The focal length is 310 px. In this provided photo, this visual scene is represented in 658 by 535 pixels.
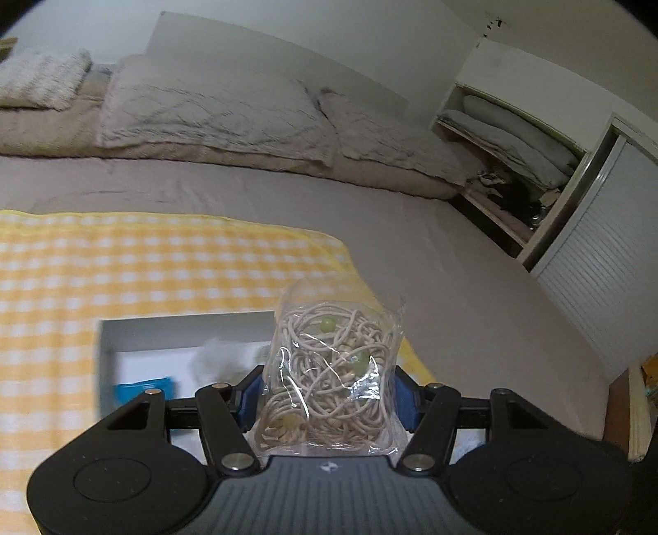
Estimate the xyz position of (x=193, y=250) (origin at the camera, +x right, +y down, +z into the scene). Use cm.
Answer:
(-20.9, -7.7, 43.6)

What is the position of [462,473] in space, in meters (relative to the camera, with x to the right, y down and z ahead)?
(0.028, 0.036, 0.053)

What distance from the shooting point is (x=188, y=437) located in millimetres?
236

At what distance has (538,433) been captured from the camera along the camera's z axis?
6.1 cm

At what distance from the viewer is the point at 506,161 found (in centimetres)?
109.0

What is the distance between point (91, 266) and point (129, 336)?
16.2 cm

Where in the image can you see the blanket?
(144, 264)

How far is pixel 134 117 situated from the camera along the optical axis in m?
0.53

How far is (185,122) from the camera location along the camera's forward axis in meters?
0.62

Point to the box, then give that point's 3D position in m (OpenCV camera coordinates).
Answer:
(185,329), at (-0.151, 0.030, 0.297)

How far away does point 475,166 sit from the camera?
4.503 feet

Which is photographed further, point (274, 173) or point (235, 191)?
point (274, 173)

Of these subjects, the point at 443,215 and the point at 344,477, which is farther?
the point at 443,215

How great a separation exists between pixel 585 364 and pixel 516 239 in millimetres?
633

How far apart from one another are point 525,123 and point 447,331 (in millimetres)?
1184

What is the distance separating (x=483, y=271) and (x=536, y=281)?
16.39 inches

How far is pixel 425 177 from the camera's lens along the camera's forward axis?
1152 mm

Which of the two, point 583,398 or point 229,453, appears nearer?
point 229,453

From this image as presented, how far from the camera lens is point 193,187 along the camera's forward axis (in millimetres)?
579
